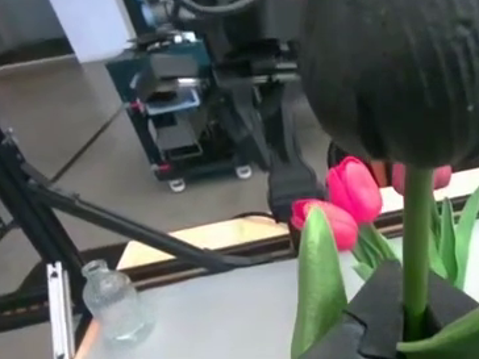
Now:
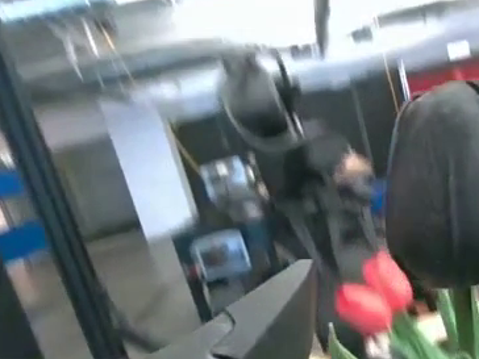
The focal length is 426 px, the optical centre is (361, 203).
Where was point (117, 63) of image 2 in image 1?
out of view
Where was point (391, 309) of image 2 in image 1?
[358, 223]
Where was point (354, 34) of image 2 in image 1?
out of view
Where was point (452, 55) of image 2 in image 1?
out of view
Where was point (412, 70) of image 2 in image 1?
out of view
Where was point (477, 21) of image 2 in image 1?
out of view
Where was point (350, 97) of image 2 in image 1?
out of view
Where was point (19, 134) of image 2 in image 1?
out of view
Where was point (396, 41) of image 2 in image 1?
out of view
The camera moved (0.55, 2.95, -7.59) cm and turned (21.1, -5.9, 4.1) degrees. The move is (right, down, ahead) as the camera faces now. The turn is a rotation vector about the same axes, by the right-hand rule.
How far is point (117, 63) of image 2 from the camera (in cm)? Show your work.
Same point in image 1: out of view, so can't triangulate
Estimated depth ~ 429.6 cm
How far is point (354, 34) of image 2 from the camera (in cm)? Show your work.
Same point in image 1: out of view, so can't triangulate
Estimated depth ~ 447.0 cm
